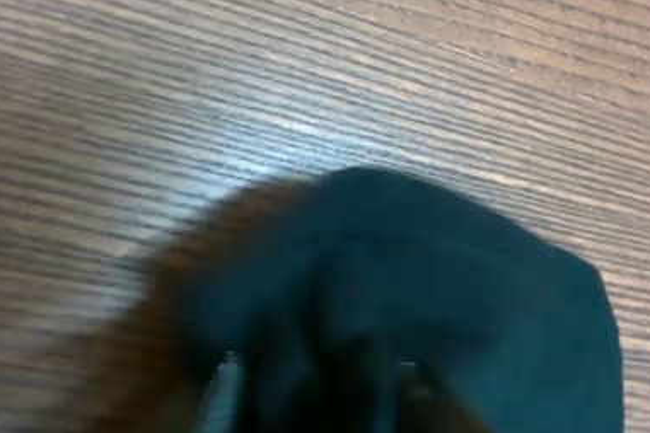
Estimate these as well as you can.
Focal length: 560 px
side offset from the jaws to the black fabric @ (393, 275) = right: 1.9 cm
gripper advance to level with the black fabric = 4.8 cm
